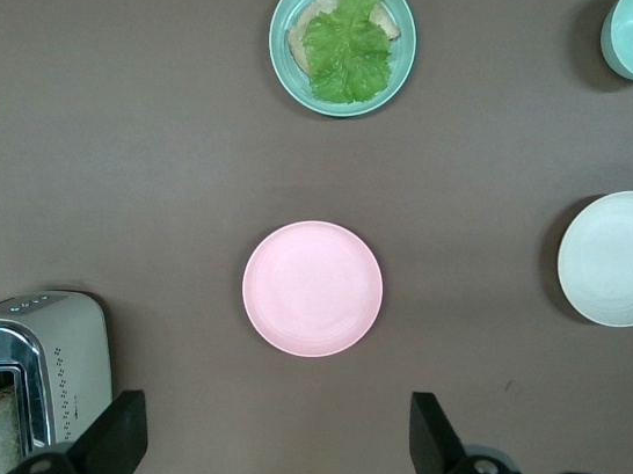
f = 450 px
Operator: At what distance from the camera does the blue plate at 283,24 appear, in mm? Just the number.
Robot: 606
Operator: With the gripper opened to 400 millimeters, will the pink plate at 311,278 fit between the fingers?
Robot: Yes.
